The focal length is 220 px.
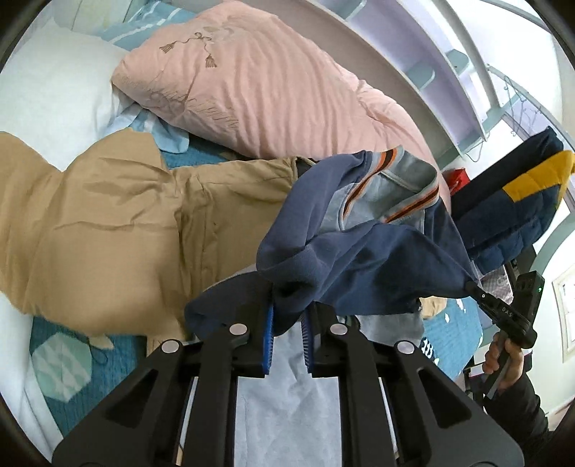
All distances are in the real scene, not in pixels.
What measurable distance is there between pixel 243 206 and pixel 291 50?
12.51 inches

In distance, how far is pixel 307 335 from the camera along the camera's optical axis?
8.0cm

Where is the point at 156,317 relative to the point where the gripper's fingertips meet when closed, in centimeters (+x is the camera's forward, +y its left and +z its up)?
(0.7, 10.0, -3.2)

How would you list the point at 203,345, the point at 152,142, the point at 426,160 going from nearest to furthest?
1. the point at 203,345
2. the point at 152,142
3. the point at 426,160

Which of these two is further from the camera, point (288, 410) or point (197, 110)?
point (197, 110)

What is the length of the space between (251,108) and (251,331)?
0.305 metres

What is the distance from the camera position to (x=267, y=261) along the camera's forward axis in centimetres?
9.7

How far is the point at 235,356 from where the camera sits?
0.066 meters

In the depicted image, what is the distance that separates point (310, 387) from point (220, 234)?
20.9 cm

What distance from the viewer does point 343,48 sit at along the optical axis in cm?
58.9

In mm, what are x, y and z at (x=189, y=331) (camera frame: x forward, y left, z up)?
(164, 86, -88)

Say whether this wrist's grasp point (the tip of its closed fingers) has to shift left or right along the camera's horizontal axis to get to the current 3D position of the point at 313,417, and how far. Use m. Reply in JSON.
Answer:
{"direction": "right", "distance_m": 0.029}

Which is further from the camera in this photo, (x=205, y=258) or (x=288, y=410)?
(x=205, y=258)

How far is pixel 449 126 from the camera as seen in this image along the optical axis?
2.981 ft

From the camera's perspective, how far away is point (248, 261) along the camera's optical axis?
0.878 ft

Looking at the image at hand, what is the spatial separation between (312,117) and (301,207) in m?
0.274

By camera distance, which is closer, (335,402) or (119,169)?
(119,169)

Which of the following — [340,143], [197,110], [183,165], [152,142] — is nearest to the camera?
[152,142]

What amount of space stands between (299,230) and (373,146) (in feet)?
1.241

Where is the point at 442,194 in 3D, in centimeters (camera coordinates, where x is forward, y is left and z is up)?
(54.4, -47.6, 11.2)

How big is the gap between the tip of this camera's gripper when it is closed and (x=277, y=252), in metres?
0.041

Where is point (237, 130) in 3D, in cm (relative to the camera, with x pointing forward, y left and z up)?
(30.7, 7.7, 15.5)

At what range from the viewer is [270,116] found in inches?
11.88

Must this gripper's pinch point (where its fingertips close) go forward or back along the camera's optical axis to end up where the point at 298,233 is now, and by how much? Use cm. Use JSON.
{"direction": "back", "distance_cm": 2.4}

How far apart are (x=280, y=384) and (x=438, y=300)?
0.544 metres

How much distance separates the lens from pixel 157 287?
14.6 cm

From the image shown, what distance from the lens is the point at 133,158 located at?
0.144 m
